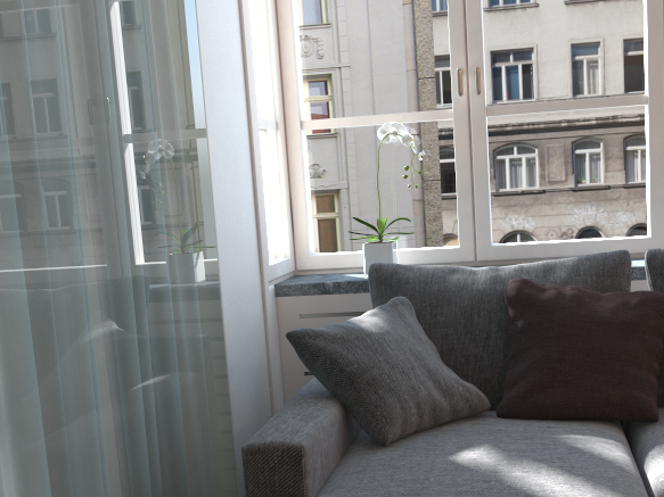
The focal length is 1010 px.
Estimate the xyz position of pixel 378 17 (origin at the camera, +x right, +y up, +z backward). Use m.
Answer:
(2.76, 13.44, -60.62)

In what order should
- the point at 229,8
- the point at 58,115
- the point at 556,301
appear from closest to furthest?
the point at 58,115 → the point at 556,301 → the point at 229,8

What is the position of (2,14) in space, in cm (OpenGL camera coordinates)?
(-57, 40, -182)

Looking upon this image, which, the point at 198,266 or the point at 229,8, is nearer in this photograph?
the point at 198,266

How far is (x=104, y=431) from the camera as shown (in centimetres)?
209

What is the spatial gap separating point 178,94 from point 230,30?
0.60 m

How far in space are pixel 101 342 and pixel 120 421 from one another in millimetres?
188

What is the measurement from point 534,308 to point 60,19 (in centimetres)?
159

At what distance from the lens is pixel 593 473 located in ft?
7.55

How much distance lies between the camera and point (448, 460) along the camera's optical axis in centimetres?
248

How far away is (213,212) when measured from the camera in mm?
2940

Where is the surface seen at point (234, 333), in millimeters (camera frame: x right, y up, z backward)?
(-297, -259, -3051)

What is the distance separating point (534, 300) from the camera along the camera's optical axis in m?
2.98

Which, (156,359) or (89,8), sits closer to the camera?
(89,8)

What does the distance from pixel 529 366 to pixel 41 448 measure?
1535 millimetres

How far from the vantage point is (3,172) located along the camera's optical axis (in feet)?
5.84

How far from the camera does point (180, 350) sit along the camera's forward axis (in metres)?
2.58

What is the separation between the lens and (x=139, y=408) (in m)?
2.29

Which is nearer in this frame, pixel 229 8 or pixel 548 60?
pixel 229 8

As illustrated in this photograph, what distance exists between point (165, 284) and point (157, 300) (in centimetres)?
7

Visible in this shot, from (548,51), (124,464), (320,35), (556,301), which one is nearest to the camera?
(124,464)

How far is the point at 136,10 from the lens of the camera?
2451 mm

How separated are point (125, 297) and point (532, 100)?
191 feet
